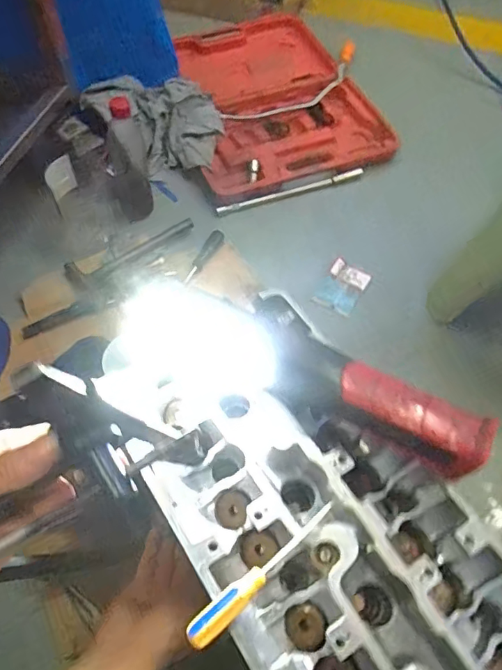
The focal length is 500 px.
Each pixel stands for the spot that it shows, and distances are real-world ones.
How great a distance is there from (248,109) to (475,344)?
26.90 inches

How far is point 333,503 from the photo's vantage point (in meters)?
0.376

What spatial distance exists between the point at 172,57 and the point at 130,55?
9.7cm

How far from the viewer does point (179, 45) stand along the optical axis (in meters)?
1.204

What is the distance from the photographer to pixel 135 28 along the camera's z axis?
1.145 metres

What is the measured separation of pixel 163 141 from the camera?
1.024m

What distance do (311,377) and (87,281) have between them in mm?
606

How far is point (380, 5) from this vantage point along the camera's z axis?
4.356 ft

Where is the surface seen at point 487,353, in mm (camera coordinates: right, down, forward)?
(375, 30, 828)

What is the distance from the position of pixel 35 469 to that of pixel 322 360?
0.888 ft

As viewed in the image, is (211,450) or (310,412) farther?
(310,412)

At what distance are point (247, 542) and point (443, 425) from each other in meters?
0.168

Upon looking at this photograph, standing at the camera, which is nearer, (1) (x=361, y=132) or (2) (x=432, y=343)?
(2) (x=432, y=343)

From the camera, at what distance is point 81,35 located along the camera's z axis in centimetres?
109.0

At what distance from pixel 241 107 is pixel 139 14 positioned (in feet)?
1.014

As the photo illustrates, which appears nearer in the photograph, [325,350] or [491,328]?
[325,350]

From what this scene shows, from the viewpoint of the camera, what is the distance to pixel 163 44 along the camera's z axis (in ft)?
3.835

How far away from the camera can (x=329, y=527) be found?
0.359m

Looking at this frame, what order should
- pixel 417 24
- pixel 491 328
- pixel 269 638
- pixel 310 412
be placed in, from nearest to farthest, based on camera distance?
pixel 269 638 < pixel 310 412 < pixel 491 328 < pixel 417 24

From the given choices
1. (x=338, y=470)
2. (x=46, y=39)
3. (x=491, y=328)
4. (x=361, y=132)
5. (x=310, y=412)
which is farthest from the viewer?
(x=361, y=132)

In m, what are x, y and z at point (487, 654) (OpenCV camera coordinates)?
(0.159, 0.215, 0.344)

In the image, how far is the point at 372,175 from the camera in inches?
41.72

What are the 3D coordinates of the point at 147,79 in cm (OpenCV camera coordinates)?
(-24.9, -61.3, 120.4)
